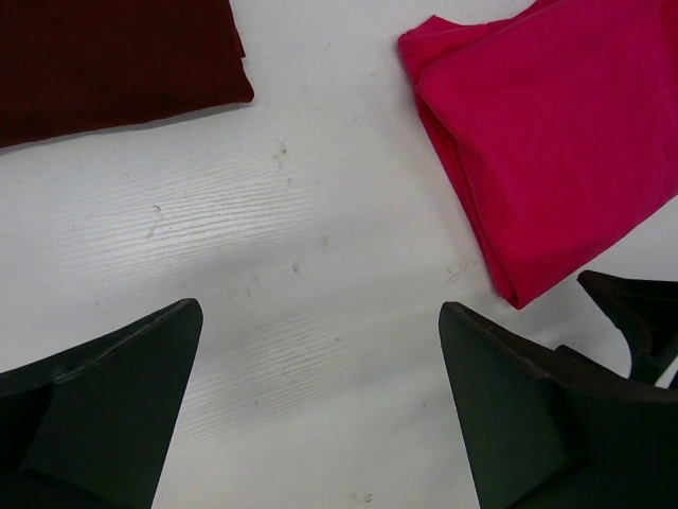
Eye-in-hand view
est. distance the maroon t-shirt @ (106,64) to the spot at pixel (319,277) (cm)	19.1
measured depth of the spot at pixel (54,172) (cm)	26.0
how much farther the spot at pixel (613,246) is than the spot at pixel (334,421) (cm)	6.6
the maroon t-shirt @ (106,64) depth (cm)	24.4
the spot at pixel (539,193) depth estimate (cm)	33.2
